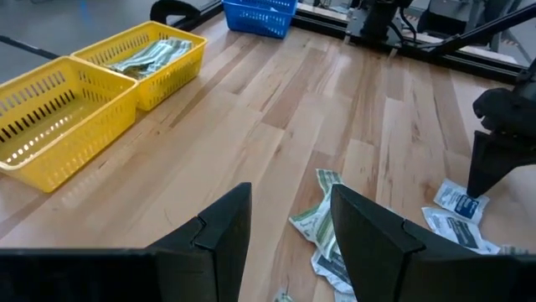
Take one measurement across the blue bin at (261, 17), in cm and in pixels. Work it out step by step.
Physical size ≈ 13.7 cm
Edge pixels: (226, 19), (291, 19)
Apparent size = 291 - 226 = 65 px
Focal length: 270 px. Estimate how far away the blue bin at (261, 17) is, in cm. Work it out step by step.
Depth = focal length × physical size / apparent size = 270 × 13.7 / 65 = 56.9 cm
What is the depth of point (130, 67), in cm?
37.5
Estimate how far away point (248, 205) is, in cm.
9.2
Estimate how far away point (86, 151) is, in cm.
28.9
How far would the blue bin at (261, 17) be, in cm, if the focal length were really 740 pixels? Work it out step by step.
Depth = focal length × physical size / apparent size = 740 × 13.7 / 65 = 156.0 cm
